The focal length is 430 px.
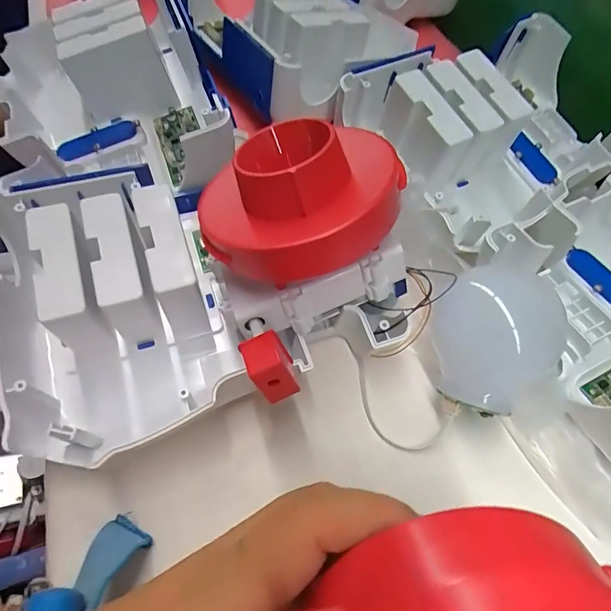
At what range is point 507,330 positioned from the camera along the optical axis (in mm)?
198

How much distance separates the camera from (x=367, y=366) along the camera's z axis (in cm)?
23.1

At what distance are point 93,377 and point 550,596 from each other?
210 mm

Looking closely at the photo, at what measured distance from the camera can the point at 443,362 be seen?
0.213 m

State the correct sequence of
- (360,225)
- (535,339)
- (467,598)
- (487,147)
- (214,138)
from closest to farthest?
1. (467,598)
2. (360,225)
3. (535,339)
4. (214,138)
5. (487,147)

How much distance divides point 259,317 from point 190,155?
12.1 centimetres

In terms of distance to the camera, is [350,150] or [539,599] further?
[350,150]

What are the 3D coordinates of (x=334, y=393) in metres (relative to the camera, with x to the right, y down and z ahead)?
(0.017, 0.051, 0.254)

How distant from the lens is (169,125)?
0.305 m

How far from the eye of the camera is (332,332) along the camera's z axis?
0.240m

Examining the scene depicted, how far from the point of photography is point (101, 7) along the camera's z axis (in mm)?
289

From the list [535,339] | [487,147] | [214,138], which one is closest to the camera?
[535,339]

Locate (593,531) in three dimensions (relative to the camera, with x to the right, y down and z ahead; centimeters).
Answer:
(13.0, 10.2, 19.6)

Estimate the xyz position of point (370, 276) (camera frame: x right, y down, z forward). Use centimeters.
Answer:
(2.9, -1.3, 19.4)

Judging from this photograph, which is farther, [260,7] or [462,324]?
[260,7]

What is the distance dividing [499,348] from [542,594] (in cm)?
11.8

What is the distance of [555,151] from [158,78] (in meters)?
0.353

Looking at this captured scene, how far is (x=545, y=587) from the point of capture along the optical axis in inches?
3.84

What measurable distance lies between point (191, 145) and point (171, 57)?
17.9cm

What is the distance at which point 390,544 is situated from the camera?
10.9 centimetres

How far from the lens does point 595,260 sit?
10.13 inches

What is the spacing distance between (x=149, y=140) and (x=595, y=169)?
292mm

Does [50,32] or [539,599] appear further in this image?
[50,32]
